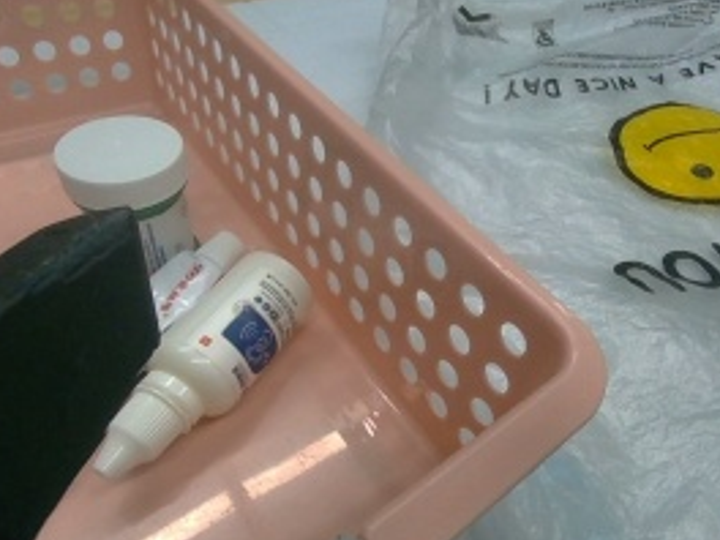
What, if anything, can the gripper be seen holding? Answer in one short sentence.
The gripper can't be seen holding anything.
which is nearer, the small tube at (186, 271) or the white dropper bottle at (227, 339)
the white dropper bottle
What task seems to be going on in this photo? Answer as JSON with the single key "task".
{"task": "picking up or placing small containers in a basket"}
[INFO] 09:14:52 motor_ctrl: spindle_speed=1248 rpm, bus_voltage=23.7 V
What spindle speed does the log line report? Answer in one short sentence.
The log line reports a spindle speed of 1248 rpm.
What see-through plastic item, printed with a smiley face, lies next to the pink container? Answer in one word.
Bag
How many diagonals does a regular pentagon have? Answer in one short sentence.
A regular pentagon has five diagonals.
So how far is the white-capped jar at (126, 167) from the white dropper bottle at (227, 339) in centimeters?
6.6 cm
Tell me the distance between the camera and the white-capped jar at (126, 167). I need it in centimeters.
19.9 cm
